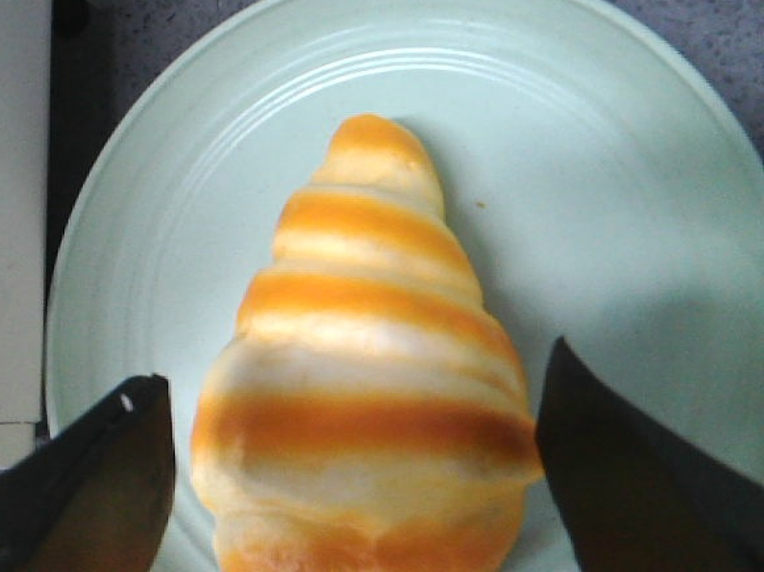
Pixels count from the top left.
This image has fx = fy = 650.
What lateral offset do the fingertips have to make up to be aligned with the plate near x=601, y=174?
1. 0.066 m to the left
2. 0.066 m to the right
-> 2
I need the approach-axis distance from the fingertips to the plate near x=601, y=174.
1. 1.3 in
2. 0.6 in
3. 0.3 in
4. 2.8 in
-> 4
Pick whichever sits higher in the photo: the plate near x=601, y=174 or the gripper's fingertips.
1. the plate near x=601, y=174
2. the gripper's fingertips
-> 1
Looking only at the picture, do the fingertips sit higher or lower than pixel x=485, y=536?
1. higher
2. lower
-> 1
